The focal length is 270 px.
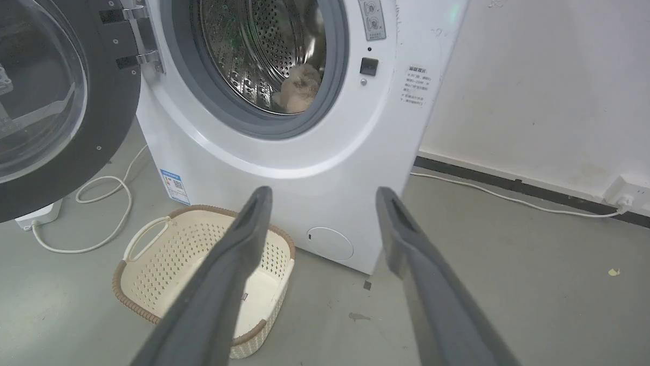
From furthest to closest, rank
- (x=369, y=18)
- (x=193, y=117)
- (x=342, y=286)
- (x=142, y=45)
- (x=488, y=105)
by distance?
(x=488, y=105)
(x=342, y=286)
(x=193, y=117)
(x=142, y=45)
(x=369, y=18)

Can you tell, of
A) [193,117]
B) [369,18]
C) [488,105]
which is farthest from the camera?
[488,105]

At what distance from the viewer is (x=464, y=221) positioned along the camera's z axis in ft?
2.71

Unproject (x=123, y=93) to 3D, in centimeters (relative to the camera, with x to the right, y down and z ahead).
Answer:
(-36.7, -16.3, 45.7)

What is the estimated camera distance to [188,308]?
0.06 meters

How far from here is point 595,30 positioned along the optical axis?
2.049ft

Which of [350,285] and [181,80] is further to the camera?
[350,285]

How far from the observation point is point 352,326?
569mm

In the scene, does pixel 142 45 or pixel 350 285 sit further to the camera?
pixel 350 285

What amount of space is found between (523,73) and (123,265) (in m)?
1.06

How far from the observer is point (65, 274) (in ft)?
1.93

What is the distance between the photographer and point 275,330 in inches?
21.59

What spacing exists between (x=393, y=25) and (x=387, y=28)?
11 millimetres

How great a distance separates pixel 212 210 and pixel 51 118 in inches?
12.31

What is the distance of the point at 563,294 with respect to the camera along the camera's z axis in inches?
25.74

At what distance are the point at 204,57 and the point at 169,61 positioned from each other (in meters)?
0.07

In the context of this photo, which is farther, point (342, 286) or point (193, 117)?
point (342, 286)

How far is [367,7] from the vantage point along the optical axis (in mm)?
326

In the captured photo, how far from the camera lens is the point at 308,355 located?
0.52 metres

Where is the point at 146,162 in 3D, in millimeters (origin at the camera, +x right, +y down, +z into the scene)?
(-654, -73, 932)

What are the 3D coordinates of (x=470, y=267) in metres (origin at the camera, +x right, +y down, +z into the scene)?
(0.382, 0.223, 0.700)

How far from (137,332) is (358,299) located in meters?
0.47

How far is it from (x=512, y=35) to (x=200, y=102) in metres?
0.80
